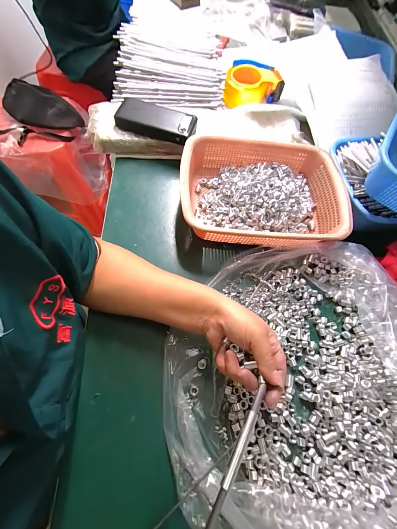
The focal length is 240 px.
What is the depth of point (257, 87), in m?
0.588
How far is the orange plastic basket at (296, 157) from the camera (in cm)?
45.4
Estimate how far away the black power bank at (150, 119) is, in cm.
49.1
